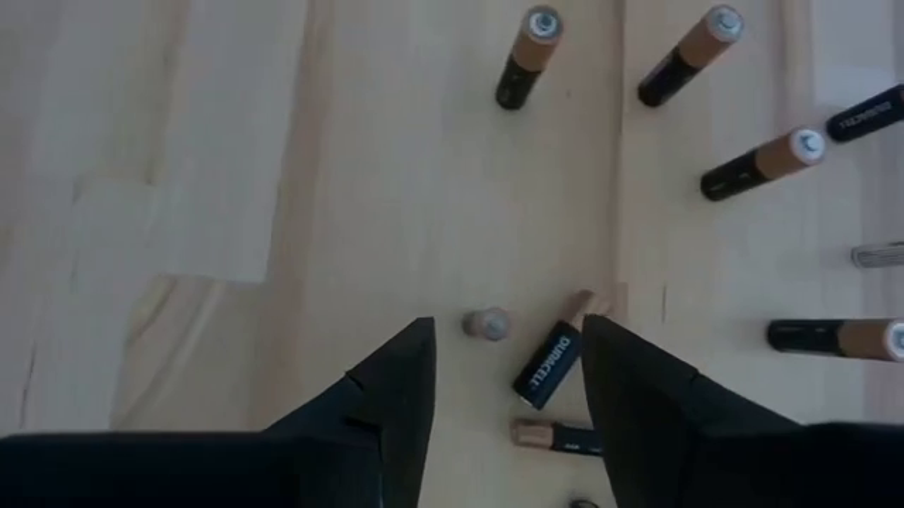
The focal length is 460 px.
Input: If the image were flipped so that left becomes right, which side of the copper-topped battery at (867, 339) would the copper-and-black battery at (541, 30) be on, left or right?
Output: Right.
Input: Project the centers of the copper-topped battery at (867, 339) and the copper-and-black battery at (541, 30) onto the image's horizontal axis. Which end of the resulting interval, left or right, comes from the copper-topped battery at (867, 339)?
Output: Right.
Input: From the camera's view, which way would the slim silvery cylindrical battery at (870, 256) have to be slid to move it toward the gripper, right or left?
Output: Left.
